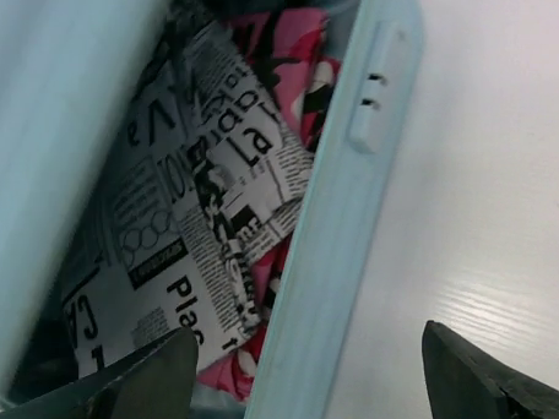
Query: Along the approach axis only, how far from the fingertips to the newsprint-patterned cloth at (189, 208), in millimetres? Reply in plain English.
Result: The remaining forward travel before the fingers are even with the newsprint-patterned cloth at (189, 208) is 193 mm.
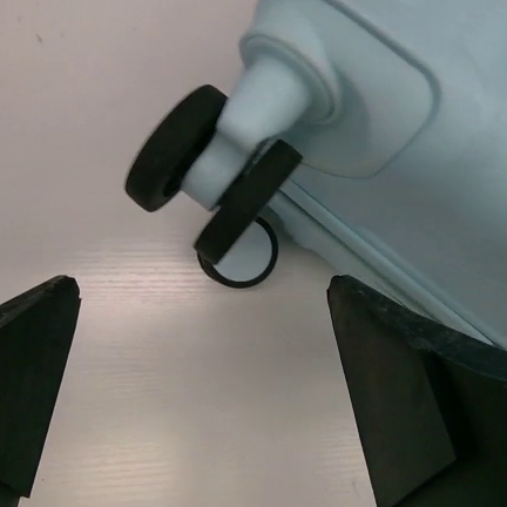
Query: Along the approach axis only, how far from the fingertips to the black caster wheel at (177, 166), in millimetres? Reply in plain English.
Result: The remaining forward travel before the fingers are even with the black caster wheel at (177, 166) is 48 mm.
